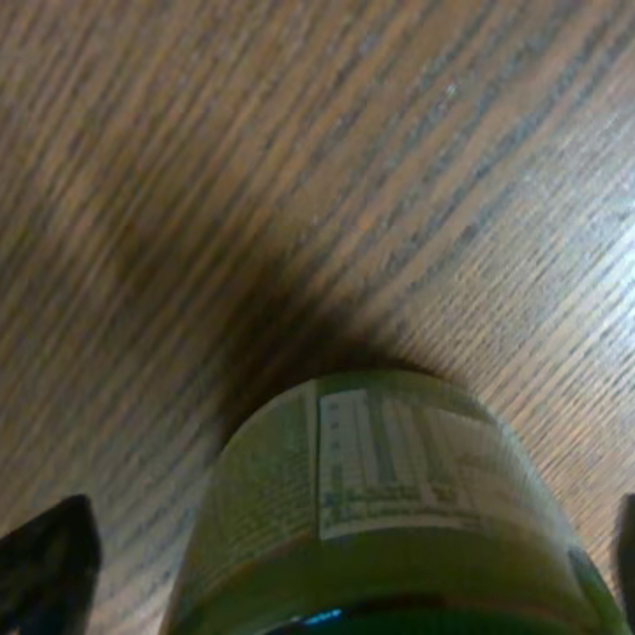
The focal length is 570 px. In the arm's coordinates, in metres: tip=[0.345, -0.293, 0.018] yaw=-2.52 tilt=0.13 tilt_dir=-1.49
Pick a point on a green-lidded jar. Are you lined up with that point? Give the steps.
Green-lidded jar: at (385, 528)
Going straight down, the gripper lands at: (353, 442)
Offset right in the image ≈ 0.001 m
Offset up in the image ≈ 0.017 m (as if seen from straight overhead; perspective puts the point's pixel below the landing spot)
Image right, in the arm's axes = (cos(yaw), sin(yaw)) = (cos(-2.52), sin(-2.52)) = (-0.813, -0.582)
Image up, in the arm's axes = (-sin(yaw), cos(yaw)) = (0.582, -0.813)
Move = offset right × image right + offset up × image up = 0.001 × (-0.813, -0.582) + 0.017 × (0.582, -0.813) = (0.009, -0.014) m
New position = tip + move = (0.345, -0.293) + (0.009, -0.014) = (0.354, -0.307) m
Length of the move = √(0.009² + (-0.014)²) = 0.017 m
Lined up (within 0.02 m)? 0.017 < 0.02, so yes
